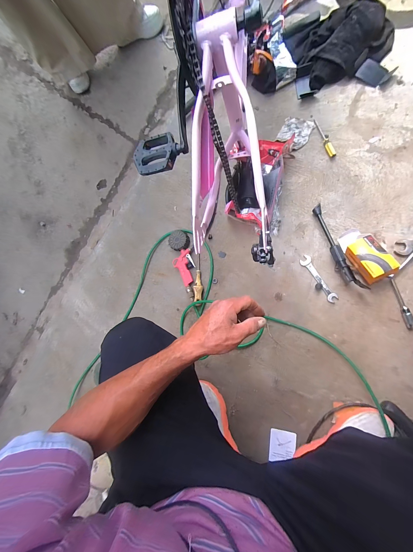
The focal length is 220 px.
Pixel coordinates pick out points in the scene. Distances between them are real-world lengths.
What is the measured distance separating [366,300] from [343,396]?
27.3 cm

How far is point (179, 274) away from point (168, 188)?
0.358 m

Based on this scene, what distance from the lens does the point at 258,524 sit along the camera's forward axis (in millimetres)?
300

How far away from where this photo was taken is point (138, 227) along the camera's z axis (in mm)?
895

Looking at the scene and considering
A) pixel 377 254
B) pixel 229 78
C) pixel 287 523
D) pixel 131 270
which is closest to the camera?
pixel 287 523

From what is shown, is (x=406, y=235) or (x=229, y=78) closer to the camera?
(x=229, y=78)

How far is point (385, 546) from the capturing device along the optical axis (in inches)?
10.11

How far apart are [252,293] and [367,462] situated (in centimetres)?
44.7

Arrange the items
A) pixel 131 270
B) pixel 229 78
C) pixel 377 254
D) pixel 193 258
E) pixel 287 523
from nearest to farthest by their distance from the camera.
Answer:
1. pixel 287 523
2. pixel 229 78
3. pixel 377 254
4. pixel 193 258
5. pixel 131 270

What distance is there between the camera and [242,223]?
2.352 ft

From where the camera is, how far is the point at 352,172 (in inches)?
26.25

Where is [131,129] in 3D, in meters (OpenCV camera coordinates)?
(-0.369, -0.714, 1.066)

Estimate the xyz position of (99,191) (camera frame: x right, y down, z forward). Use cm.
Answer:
(-51.5, -40.6, 105.2)

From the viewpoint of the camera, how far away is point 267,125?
0.781 m

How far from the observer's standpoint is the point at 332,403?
60.9 cm

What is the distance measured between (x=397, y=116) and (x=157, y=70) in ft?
3.409

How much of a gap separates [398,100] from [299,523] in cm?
105.8

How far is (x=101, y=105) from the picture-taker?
112.1 cm

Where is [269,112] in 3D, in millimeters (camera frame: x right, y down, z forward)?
(230, -592, 788)

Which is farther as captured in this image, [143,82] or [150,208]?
[143,82]

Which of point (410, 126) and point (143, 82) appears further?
point (143, 82)

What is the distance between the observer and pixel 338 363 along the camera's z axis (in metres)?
0.611

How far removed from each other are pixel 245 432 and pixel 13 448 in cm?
58.3
